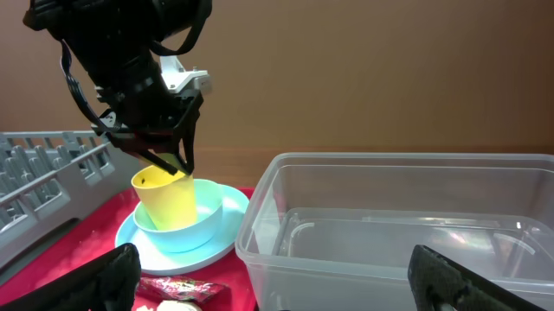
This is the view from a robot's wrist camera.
Input: What is the camera-relative position of the yellow cup, in inches, with the axes x right, y down, z forward?
Output: [-5.2, 1.7, 13.2]
Input: Determine where the red wrapper lies with respect to the gripper's fingertips, reporting x, y, z in inches with camera axes x right, y down, z forward.
Output: [-3.9, 4.1, 7.7]
